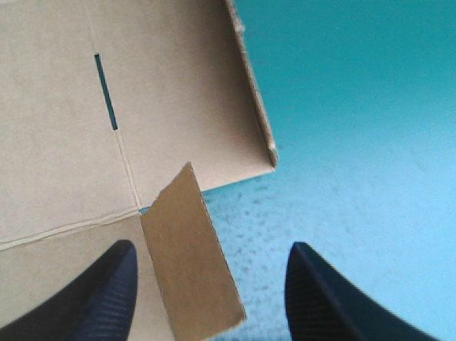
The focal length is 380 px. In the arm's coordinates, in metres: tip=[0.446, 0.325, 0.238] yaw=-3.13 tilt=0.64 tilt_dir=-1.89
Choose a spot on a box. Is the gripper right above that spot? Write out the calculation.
Box: at (90, 98)
Spot straight below the gripper: (159, 264)
Gap right in the image ≈ -0.054 m
Gap up in the image ≈ 0.115 m
Image right, in the arm's axes = (cos(yaw), sin(yaw)) = (cos(-3.13), sin(-3.13)) = (-1.000, -0.012)
Image up, in the arm's axes = (-sin(yaw), cos(yaw)) = (0.012, -1.000)
Move = gap right · image right + gap up · image up = -0.054 · (-1.000, -0.012) + 0.115 · (0.012, -1.000) = (0.055, -0.114) m
Goal = tip + move = (0.446, 0.325) + (0.055, -0.114) = (0.501, 0.211) m
Length of the move = √(0.055² + (-0.114)²) = 0.127 m
Lined up (within 0.02 m)? 0.127 ≥ 0.02, so no
